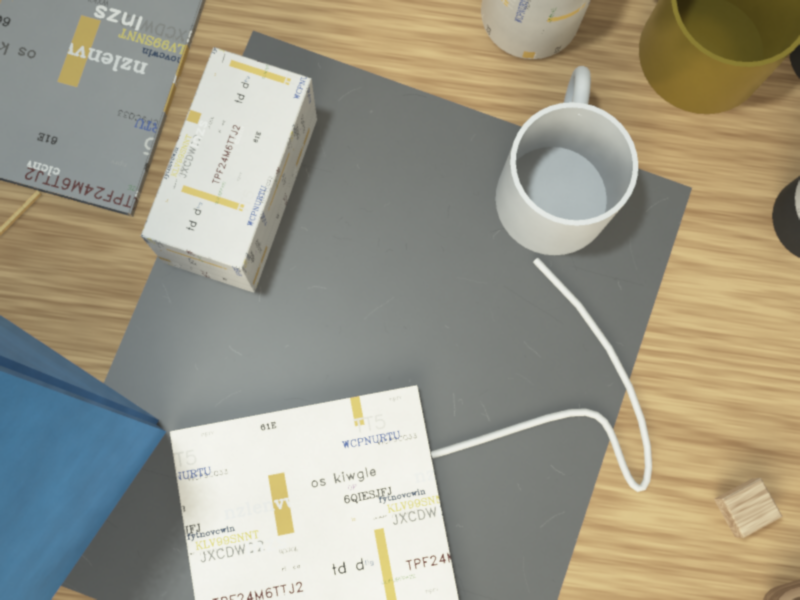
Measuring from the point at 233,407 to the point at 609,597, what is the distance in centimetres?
26.4

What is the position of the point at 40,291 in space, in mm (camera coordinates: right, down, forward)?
(-233, -5, 698)

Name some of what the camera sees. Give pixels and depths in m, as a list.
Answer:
- mug (566, 174): 0.718 m
- block (748, 507): 0.667 m

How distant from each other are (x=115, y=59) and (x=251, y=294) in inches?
7.22

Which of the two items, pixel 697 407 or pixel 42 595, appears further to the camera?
pixel 697 407

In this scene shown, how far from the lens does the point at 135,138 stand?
0.710 meters

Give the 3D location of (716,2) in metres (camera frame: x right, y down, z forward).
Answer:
(0.219, -0.205, 0.745)

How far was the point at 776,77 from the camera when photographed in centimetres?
74.0

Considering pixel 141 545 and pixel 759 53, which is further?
pixel 759 53

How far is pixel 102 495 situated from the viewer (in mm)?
625

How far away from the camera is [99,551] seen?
0.668 meters

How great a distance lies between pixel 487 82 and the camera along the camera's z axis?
73.4 cm

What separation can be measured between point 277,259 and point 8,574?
0.261 meters

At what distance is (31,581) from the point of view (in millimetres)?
590

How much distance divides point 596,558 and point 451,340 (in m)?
0.164

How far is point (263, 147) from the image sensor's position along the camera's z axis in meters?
0.644

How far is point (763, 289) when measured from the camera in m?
0.712

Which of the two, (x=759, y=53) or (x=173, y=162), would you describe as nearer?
(x=173, y=162)
